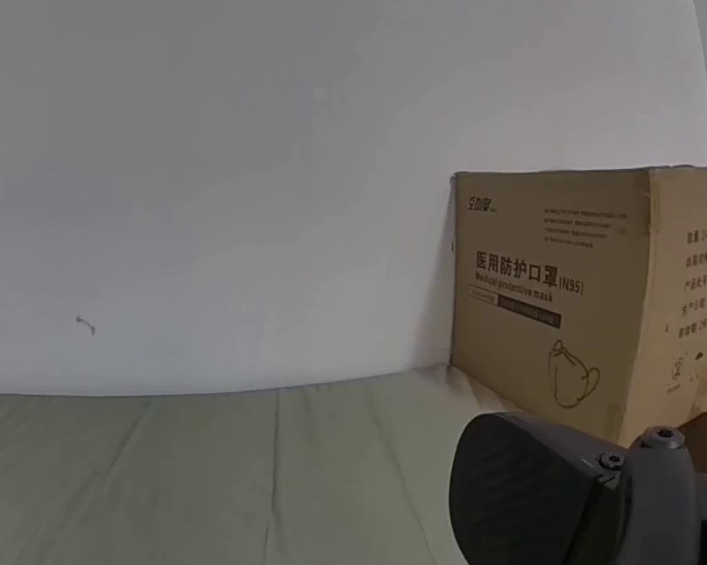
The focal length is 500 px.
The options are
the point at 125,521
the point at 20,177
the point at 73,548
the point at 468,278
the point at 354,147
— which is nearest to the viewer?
the point at 73,548

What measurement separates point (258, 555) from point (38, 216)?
83.0 centimetres

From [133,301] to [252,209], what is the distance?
345mm

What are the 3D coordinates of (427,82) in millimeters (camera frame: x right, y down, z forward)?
(211, -488, 1208)

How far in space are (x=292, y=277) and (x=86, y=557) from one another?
76.5cm

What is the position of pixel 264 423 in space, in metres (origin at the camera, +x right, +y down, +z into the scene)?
(-0.167, 0.292, 1.000)

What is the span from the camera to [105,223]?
988 millimetres

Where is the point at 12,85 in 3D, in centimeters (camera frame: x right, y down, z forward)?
(-73.6, -42.4, 84.3)

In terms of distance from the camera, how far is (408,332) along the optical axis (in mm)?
1317

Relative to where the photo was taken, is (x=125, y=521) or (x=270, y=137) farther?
(x=270, y=137)

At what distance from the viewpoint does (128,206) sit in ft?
3.280

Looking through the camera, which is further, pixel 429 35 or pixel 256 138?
pixel 429 35

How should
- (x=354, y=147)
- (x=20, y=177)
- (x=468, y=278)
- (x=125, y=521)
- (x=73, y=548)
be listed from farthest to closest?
(x=468, y=278) → (x=354, y=147) → (x=20, y=177) → (x=125, y=521) → (x=73, y=548)

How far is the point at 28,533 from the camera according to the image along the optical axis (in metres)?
0.549

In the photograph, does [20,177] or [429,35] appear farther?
[429,35]

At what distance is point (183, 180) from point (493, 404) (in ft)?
2.817

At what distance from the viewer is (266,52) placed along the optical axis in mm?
1047

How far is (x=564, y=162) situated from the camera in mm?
1420

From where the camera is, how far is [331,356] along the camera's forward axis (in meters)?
1.247

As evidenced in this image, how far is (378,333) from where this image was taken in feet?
4.211

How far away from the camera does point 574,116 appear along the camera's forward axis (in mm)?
1406

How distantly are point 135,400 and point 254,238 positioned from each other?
46.2 centimetres

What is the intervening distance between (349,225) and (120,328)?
0.590 meters
